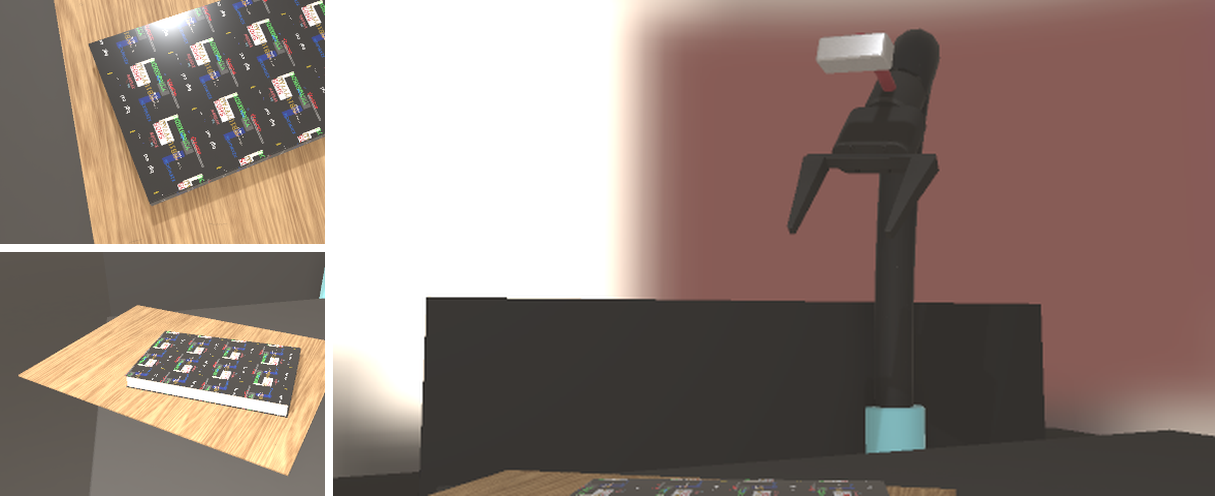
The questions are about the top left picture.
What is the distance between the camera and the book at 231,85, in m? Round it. About 0.37 m from the camera.
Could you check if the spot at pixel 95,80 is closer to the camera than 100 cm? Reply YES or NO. YES
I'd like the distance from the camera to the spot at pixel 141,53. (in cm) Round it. 38 cm.
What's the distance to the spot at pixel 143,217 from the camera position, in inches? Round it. The camera is 14 in from the spot at pixel 143,217.
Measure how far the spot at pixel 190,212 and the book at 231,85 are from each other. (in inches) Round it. Looks like 5 in.
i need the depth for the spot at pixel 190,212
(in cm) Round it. It's about 36 cm away.
